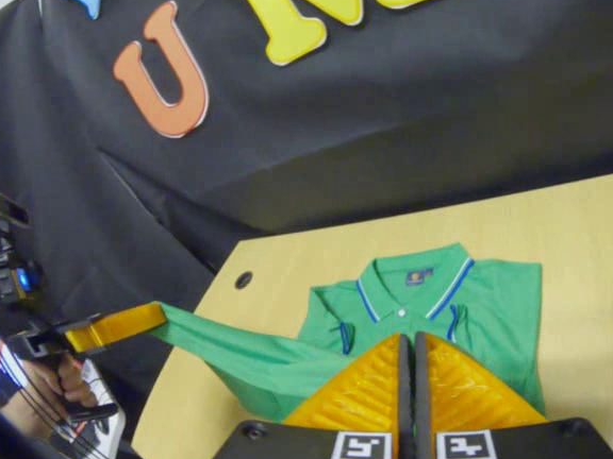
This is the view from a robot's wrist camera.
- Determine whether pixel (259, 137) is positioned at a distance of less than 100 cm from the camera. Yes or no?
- Yes.
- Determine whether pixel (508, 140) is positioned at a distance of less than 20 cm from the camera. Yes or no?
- No.
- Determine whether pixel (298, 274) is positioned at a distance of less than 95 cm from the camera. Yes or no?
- Yes.
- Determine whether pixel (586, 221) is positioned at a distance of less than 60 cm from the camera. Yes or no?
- Yes.
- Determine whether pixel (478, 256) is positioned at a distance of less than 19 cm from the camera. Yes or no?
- No.
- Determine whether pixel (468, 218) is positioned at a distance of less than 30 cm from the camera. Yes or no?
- No.
